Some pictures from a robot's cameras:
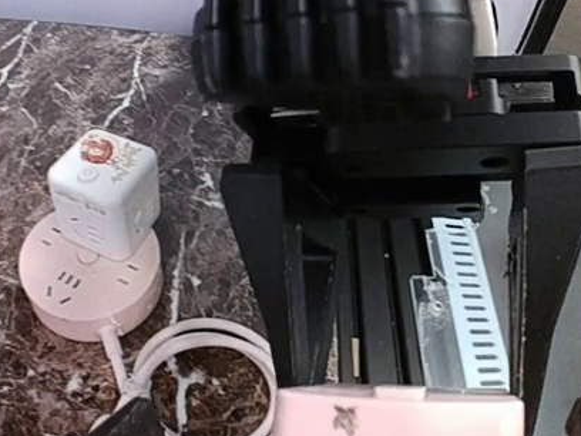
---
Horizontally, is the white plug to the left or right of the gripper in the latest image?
left
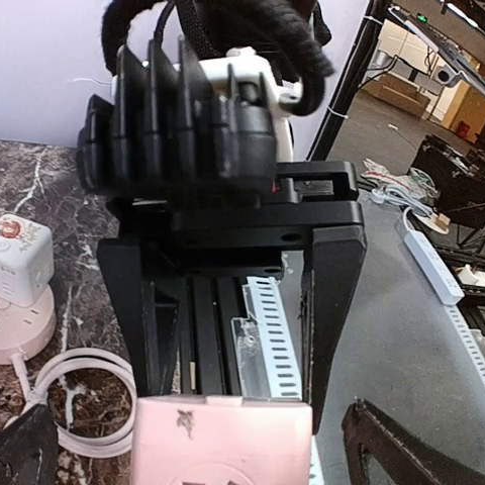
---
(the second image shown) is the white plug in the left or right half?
left
